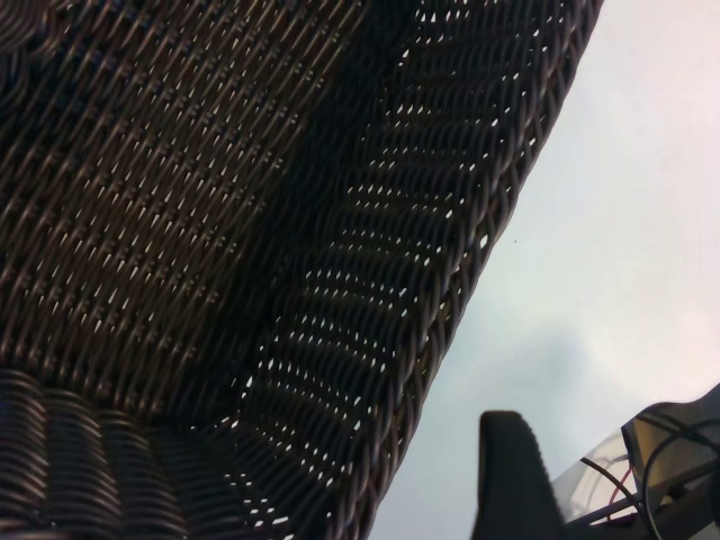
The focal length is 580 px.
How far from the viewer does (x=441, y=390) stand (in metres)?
0.28

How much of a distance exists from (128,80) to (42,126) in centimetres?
2.9

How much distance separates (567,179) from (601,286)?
69mm

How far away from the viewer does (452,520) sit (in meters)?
0.29

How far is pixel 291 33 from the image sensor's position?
0.21m

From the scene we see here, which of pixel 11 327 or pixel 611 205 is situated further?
pixel 611 205

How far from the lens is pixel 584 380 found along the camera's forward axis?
333 mm

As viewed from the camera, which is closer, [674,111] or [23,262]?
[23,262]

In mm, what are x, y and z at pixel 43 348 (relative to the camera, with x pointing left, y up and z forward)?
(101, -29, 183)

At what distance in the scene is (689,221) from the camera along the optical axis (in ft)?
1.20

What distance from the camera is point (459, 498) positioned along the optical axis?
29.2 cm

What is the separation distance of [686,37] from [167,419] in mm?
339

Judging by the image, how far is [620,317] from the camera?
1.127ft

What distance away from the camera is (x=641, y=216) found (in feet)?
1.11

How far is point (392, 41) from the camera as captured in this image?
231 mm

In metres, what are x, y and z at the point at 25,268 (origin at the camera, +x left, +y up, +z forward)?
(0.103, -0.004, 0.177)

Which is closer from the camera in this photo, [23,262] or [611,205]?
[23,262]

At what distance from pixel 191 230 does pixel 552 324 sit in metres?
0.20

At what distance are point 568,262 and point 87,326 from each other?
0.764 ft

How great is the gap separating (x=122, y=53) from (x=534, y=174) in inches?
7.53

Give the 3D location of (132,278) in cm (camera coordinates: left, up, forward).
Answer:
(7.8, -0.8, 19.4)
